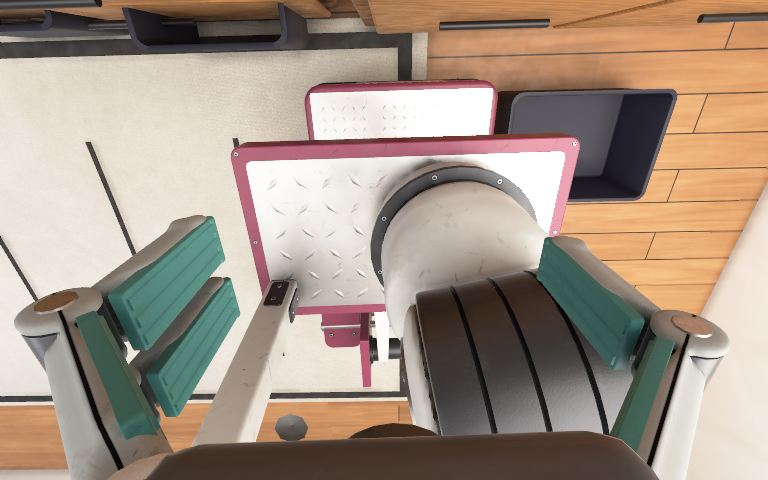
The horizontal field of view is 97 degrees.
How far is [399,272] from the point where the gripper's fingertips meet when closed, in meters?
0.12

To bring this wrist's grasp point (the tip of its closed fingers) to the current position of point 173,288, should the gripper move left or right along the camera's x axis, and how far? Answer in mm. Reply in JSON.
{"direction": "left", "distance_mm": 60}

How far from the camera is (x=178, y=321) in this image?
0.358ft

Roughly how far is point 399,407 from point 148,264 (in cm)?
202.1

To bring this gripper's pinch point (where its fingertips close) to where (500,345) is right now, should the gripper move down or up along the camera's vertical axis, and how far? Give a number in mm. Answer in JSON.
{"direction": "down", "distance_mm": 40}

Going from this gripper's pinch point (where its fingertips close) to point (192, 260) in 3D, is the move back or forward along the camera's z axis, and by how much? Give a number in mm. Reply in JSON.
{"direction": "back", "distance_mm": 24}

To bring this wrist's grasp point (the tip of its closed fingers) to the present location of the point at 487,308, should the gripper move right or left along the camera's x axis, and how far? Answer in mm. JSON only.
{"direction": "right", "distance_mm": 53}

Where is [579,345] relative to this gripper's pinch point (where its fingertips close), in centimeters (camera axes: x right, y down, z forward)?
(8.8, 3.9, 2.1)

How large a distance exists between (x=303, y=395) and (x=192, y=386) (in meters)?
1.91

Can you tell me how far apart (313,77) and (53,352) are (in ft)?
3.94

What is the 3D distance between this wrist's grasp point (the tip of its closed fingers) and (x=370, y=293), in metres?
0.29

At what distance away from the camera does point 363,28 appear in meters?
1.06

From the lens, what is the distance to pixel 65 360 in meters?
0.07

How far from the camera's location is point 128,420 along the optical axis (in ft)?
0.17

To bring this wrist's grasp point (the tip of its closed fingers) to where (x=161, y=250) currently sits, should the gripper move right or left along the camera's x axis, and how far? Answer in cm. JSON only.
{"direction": "left", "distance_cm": 6.4}

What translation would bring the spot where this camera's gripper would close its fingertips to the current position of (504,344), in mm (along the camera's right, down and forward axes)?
(56, 40, 26)

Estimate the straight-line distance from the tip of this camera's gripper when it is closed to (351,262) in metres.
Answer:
0.27

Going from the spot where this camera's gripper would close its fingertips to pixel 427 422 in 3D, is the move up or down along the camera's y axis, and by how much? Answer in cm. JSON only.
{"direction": "down", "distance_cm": 7.6}

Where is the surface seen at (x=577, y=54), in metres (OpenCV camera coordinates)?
(0.624, -0.598, 1.099)

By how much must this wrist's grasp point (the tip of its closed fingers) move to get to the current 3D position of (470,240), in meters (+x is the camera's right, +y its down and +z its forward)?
(0.065, -0.008, 0.123)
